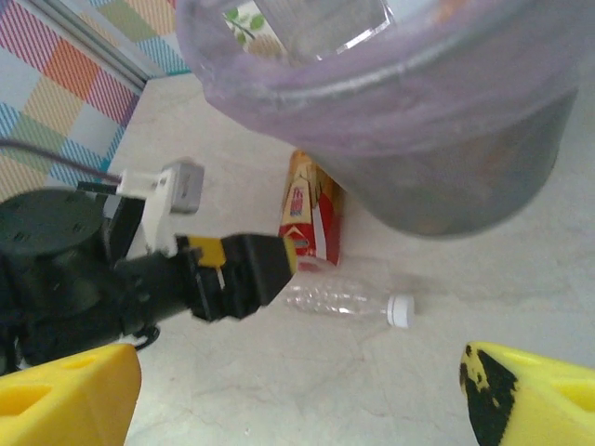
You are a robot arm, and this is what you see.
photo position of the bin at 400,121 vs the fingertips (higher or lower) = higher
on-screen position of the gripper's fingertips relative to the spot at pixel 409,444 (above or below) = above
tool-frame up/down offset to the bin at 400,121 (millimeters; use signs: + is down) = -41
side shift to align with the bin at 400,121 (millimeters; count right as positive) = 47
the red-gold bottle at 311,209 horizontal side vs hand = right
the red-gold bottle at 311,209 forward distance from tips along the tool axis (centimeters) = 30
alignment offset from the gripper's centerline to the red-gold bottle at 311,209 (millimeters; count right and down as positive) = [18, 91]
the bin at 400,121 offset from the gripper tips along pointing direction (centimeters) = 10
